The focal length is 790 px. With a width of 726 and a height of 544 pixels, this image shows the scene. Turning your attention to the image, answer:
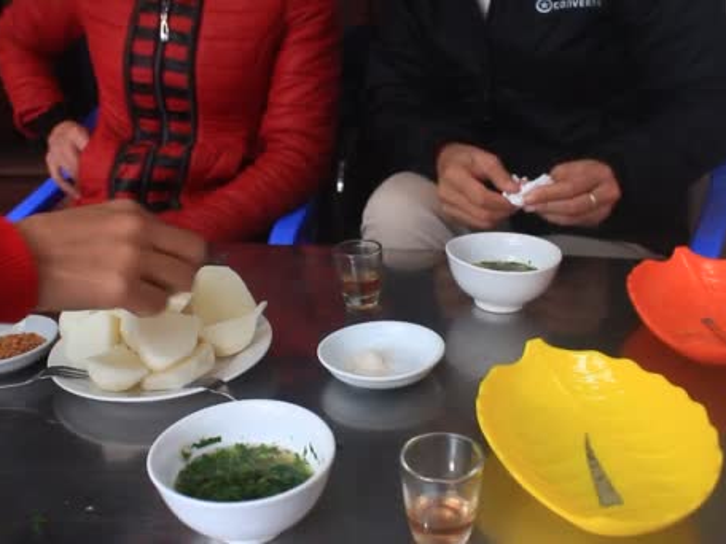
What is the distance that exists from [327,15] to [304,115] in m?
0.21

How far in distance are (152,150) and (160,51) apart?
0.21 metres

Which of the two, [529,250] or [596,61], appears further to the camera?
[596,61]

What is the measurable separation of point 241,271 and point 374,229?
360 mm

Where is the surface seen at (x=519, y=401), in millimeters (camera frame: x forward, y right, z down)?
(892, 174, 145)

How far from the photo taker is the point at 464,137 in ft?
5.48

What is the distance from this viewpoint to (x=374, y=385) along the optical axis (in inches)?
36.4

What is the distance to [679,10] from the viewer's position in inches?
60.0

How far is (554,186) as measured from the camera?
51.9 inches

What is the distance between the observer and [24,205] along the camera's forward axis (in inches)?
66.8

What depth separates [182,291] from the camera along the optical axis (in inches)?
33.5

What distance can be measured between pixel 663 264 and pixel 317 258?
1.77 ft

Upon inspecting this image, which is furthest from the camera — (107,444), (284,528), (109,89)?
(109,89)

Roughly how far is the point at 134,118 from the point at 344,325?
86cm

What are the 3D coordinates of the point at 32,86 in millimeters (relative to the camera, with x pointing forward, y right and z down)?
(1884, -805, -453)

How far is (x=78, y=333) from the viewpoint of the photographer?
3.15 feet

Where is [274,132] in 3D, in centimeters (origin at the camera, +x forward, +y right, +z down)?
(167, -19, -30)

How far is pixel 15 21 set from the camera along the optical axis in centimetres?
188

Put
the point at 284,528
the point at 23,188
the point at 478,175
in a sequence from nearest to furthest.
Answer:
the point at 284,528
the point at 478,175
the point at 23,188

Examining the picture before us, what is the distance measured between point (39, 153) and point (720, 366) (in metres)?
3.16

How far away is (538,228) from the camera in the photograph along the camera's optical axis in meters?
1.65

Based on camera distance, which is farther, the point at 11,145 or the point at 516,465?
the point at 11,145

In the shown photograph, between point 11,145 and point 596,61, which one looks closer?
point 596,61
